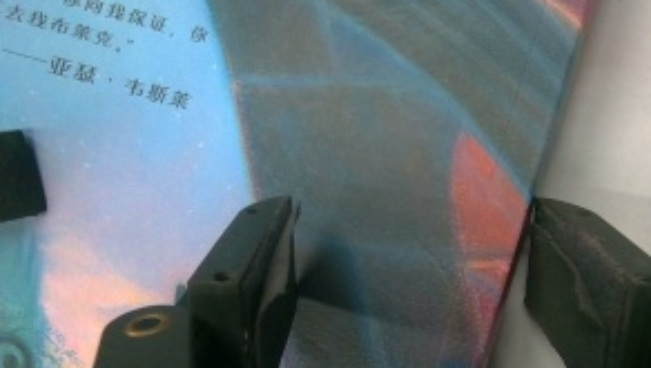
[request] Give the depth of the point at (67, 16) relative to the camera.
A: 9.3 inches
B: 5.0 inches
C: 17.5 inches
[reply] B: 5.0 inches
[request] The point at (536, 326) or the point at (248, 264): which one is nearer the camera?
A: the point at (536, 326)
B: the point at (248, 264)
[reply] B: the point at (248, 264)
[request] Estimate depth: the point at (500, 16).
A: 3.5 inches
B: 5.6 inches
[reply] A: 3.5 inches
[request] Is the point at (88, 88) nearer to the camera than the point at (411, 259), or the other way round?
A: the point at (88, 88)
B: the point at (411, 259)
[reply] B: the point at (411, 259)
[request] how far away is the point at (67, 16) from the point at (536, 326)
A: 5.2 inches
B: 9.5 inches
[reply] A: 5.2 inches
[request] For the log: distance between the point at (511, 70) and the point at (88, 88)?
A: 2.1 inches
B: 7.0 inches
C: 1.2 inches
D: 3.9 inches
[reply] D: 3.9 inches
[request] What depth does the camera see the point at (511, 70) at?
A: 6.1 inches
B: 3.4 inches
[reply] B: 3.4 inches
